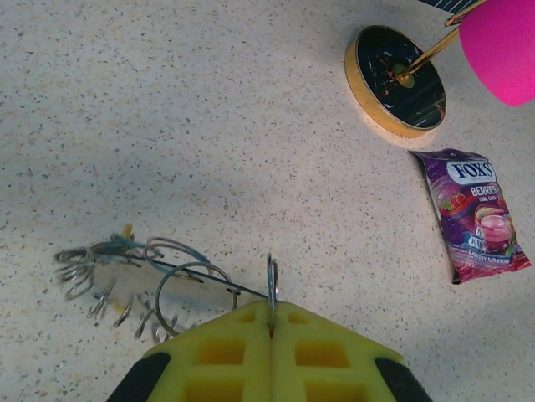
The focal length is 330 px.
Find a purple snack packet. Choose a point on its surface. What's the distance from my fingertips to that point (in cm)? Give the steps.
Where the fingertips would meet: pixel (271, 320), depth ≈ 9.3 cm
Purple snack packet: pixel (476, 224), depth ≈ 36.8 cm
Ahead = object depth - fingertip depth = 36.8 - 9.3 = 27.5 cm
Right of the fingertips ≈ 23.8 cm
Down from the fingertips ≈ -0.7 cm
Distance = √(ahead² + right² + down²) = √(27.5² + 23.8² + (-0.7)²) = 36.4 cm
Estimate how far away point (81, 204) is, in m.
0.23
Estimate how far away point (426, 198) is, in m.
0.39
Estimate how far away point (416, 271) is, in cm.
34.7
